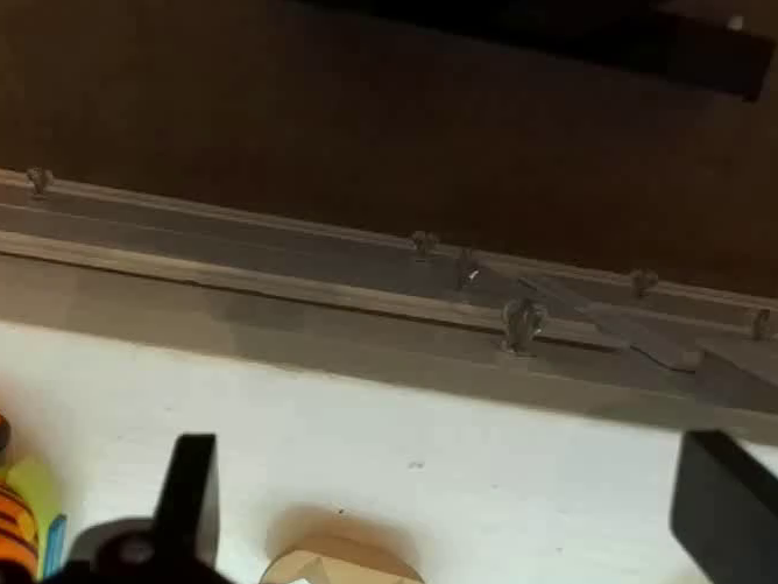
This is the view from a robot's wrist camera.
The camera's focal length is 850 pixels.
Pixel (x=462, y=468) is 0 cm above the work surface.
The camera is 34 cm above the work surface.
